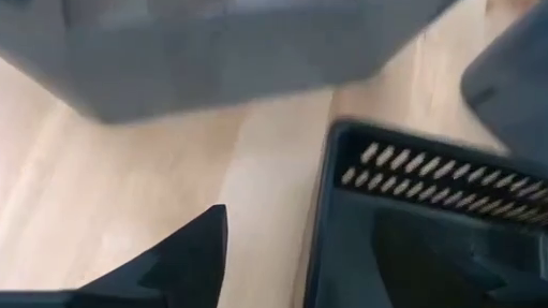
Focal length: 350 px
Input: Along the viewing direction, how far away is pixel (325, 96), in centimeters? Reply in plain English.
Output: Looking through the camera, pixel (325, 96) is about 19.7 cm away.
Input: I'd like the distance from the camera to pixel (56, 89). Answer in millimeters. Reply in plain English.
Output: The camera is separated from pixel (56, 89) by 139 mm.
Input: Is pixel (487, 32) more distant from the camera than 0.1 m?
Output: Yes
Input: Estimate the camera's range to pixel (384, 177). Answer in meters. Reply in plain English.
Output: Along the camera's viewing axis, pixel (384, 177) is 0.167 m out.
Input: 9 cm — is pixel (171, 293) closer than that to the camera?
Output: Yes
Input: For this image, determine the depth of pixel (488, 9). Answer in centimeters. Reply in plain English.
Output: The z-distance from the camera to pixel (488, 9) is 23.6 cm.
